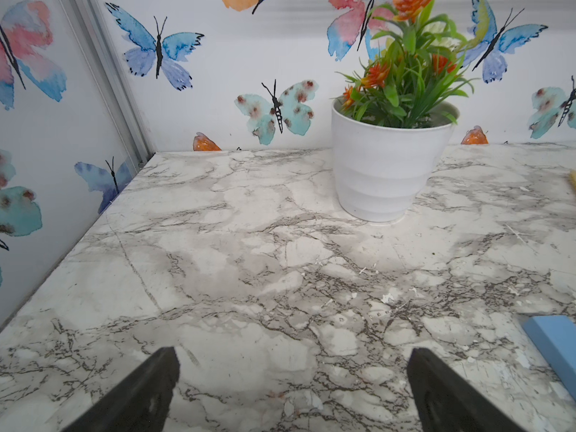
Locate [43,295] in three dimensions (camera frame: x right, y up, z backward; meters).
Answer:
(-0.236, -0.071, -0.234)

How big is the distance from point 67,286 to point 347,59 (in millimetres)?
479

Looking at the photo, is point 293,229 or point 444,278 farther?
point 293,229

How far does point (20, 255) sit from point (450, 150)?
0.65 metres

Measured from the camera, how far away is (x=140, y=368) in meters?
0.08

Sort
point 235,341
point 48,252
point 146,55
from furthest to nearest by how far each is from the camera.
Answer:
point 146,55 → point 48,252 → point 235,341

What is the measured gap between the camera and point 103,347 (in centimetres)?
19.6

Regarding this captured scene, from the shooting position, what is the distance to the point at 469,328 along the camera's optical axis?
19.9cm

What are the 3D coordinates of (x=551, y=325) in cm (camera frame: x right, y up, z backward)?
(20.5, -8.0, -18.5)

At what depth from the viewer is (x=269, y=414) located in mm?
160

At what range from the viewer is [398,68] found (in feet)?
0.69

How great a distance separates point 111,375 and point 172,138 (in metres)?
0.41

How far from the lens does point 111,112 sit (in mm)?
424

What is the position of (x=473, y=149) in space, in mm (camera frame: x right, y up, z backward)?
(336, 113, -439)

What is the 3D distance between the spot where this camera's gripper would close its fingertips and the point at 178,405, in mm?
126

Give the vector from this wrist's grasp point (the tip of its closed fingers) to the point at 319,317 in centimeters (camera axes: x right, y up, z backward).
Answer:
(2.6, -3.1, -11.5)

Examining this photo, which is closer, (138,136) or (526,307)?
(526,307)

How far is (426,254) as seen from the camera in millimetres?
259

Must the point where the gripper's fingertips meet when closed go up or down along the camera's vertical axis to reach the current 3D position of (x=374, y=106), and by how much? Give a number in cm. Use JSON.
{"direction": "up", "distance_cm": 14.9}

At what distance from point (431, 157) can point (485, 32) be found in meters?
0.33

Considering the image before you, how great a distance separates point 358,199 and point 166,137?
402mm

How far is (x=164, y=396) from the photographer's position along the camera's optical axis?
0.285 feet

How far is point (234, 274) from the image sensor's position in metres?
0.25

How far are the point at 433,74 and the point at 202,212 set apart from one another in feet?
0.93

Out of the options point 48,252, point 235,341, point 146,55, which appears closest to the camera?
point 235,341

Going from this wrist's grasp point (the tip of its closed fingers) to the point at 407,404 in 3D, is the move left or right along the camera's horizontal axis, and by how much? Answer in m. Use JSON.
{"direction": "right", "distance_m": 0.081}

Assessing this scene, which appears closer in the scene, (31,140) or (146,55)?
(31,140)
